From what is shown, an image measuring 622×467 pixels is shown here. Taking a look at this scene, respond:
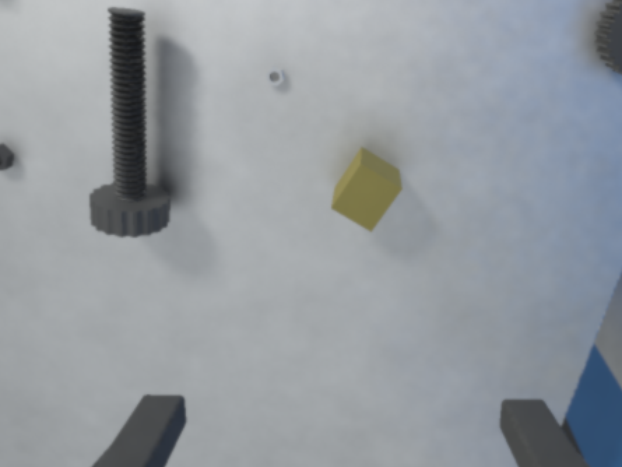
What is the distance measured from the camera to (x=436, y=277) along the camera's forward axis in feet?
1.23

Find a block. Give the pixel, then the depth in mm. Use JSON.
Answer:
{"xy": [366, 189], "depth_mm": 316}

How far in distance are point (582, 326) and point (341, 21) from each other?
0.27 meters

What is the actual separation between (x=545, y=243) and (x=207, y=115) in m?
0.24

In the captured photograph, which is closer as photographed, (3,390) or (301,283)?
(301,283)

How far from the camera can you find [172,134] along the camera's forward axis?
350mm

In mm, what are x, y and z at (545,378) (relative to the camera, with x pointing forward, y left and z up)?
(404, -180, -111)

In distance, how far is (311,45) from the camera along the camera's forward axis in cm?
31.7

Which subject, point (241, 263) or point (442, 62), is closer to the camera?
point (442, 62)

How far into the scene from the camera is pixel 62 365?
445 millimetres

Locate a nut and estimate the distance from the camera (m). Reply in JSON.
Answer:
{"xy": [281, 76], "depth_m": 0.321}

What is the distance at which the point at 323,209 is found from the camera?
0.36 metres

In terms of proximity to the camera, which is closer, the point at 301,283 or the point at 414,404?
the point at 301,283

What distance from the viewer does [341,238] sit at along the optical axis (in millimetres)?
370

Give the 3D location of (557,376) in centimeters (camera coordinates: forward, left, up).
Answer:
(40.3, -18.8, -10.9)

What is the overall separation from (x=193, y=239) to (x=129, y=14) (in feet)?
0.50

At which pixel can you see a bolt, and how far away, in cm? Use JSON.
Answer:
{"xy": [129, 192], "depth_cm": 33.4}

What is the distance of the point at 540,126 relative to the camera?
0.32m

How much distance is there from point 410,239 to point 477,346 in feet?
0.34

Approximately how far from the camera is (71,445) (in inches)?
19.06
